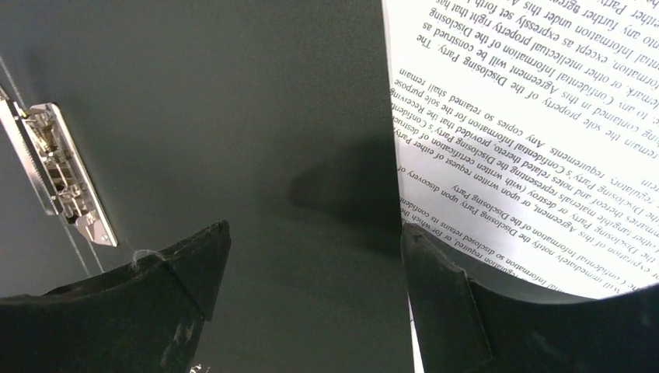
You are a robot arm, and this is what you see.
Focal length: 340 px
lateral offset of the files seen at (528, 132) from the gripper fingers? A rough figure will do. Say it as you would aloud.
Right by seventy-eight millimetres
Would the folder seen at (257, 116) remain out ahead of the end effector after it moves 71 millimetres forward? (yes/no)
No
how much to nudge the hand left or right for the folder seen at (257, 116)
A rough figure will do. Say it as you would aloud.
Left by twenty-five millimetres
